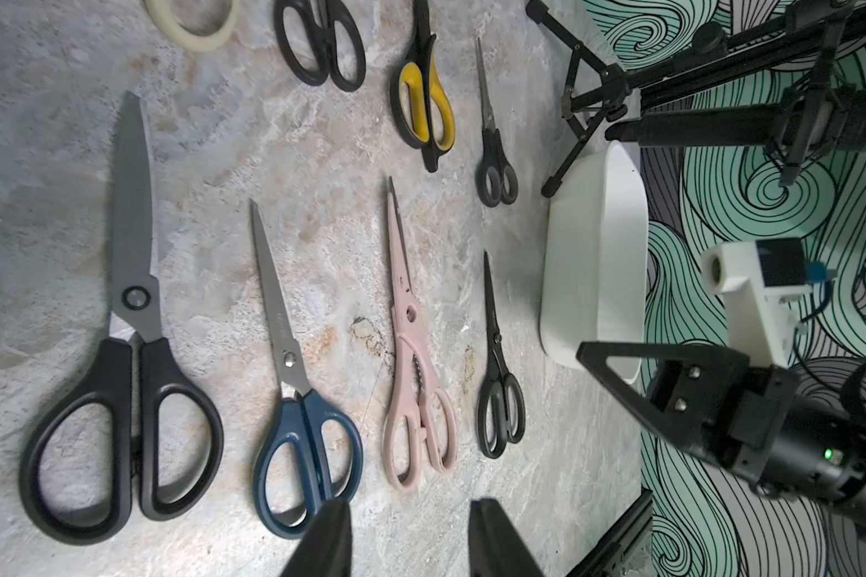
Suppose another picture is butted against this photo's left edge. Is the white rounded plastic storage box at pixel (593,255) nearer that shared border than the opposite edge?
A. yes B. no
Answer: B
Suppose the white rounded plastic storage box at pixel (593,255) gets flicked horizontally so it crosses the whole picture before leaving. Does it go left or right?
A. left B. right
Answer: A
